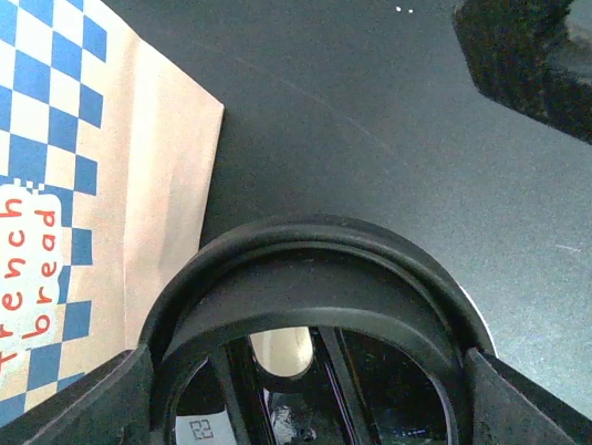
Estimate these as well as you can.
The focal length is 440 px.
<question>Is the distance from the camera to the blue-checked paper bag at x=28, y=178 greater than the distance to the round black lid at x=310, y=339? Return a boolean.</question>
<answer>true</answer>
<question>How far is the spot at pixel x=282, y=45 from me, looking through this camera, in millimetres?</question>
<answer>~251mm</answer>
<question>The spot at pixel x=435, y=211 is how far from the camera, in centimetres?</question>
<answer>~22.7cm</answer>
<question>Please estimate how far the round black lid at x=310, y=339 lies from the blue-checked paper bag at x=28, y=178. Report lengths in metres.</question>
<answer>~0.091m</answer>
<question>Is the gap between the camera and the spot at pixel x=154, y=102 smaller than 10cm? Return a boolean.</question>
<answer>false</answer>
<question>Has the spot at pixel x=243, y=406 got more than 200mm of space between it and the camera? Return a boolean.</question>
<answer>false</answer>
